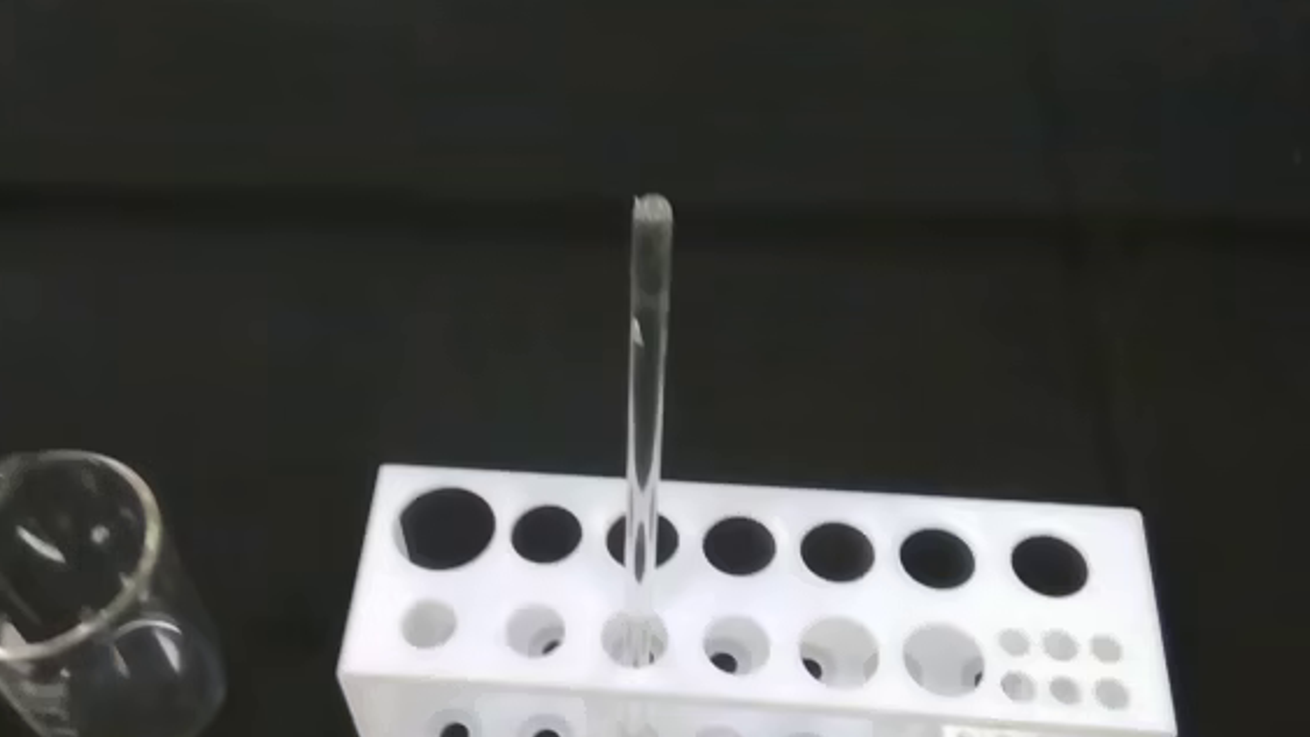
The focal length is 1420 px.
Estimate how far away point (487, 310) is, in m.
0.584
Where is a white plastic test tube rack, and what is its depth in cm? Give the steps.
Pixel: (752, 700)
Opposite edges: (339, 678), (1175, 730)
Span in the image = √((1175 - 339)² + (730 - 678)²) = 838 px
True span ≈ 22.5 cm
Depth = focal length × true span / span in the image = 1420 × 22.5 / 838 = 38.1 cm
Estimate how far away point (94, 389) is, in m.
0.564
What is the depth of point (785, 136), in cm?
64.2
